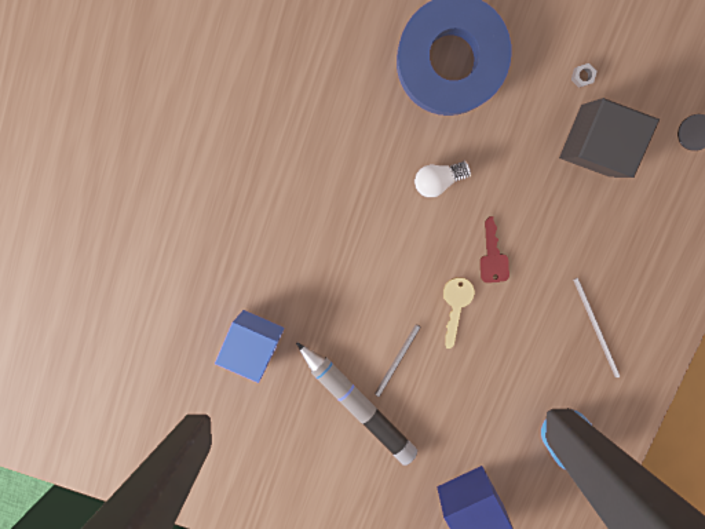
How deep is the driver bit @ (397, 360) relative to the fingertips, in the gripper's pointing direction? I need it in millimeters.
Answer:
235 millimeters.
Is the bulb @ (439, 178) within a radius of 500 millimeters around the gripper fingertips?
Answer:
Yes.
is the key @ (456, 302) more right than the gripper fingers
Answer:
Yes.
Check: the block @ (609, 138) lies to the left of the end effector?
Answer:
No.
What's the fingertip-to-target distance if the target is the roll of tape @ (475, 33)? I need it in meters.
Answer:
0.278 meters.
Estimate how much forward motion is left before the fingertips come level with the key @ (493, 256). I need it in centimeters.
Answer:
23.2 centimeters.
